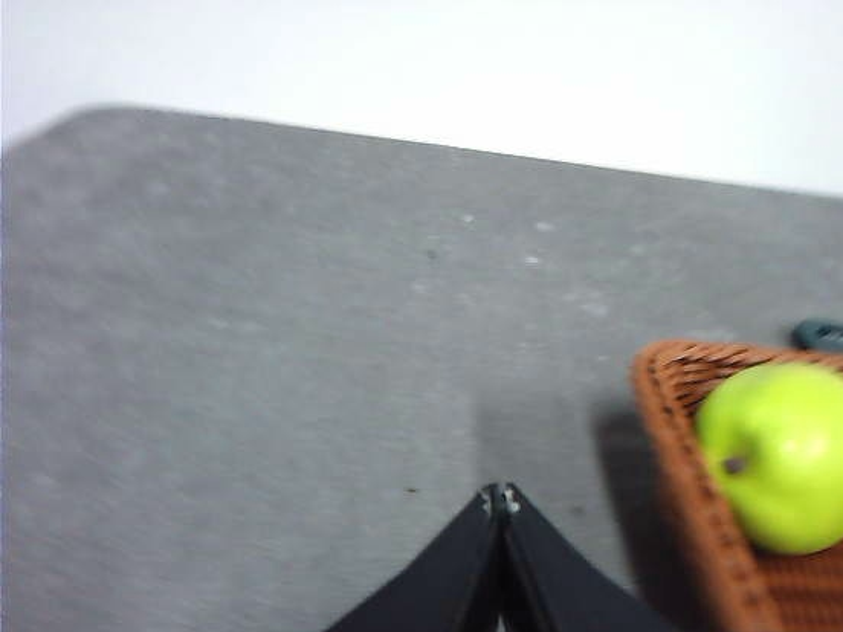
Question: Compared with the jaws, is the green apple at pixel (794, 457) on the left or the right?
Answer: Right.

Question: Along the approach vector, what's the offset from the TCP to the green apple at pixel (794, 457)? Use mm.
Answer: 113 mm.

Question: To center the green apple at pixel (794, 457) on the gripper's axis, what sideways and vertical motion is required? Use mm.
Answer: 102 mm to the right, then 44 mm down.

